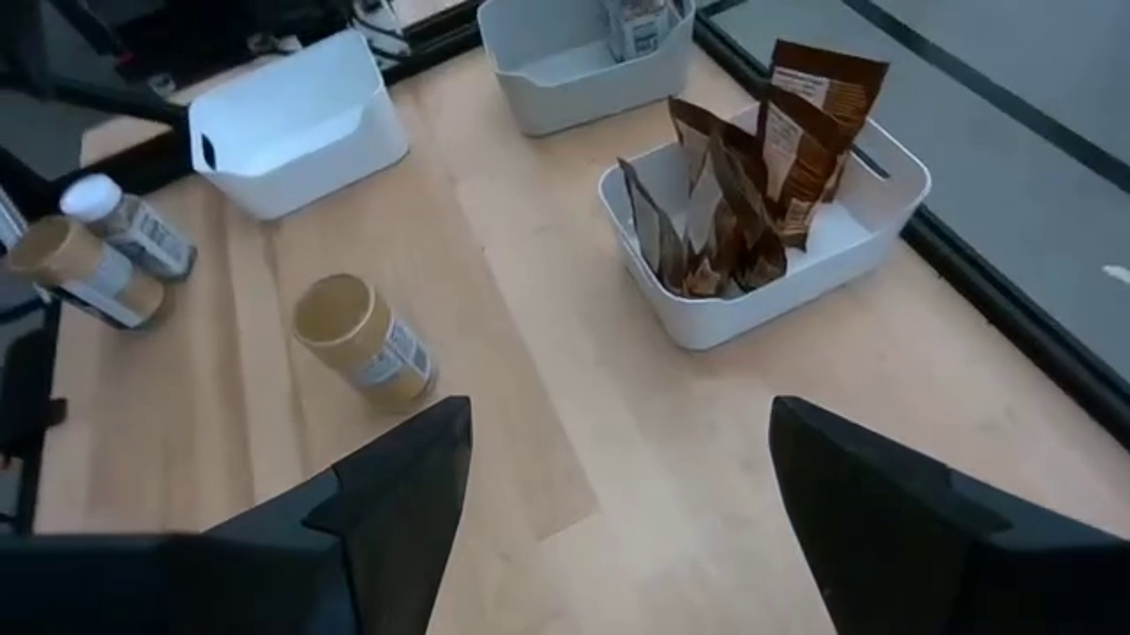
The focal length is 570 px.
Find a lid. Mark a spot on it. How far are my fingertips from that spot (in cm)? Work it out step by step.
Where the fingertips would meet: pixel (623, 418), depth ≈ 10.9 cm
Lid: pixel (92, 196), depth ≈ 48.9 cm
Ahead = object depth - fingertip depth = 48.9 - 10.9 = 38.0 cm
Right of the fingertips ≈ -42.2 cm
Down from the fingertips ≈ -12.6 cm
Total distance = √(ahead² + right² + down²) = √(38.0² + (-42.2)² + (-12.6)²) = 58.2 cm
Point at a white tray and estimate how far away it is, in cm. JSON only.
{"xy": [857, 223], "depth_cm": 44.7}
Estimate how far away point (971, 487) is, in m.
0.07
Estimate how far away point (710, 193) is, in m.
0.37
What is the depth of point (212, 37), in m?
2.47
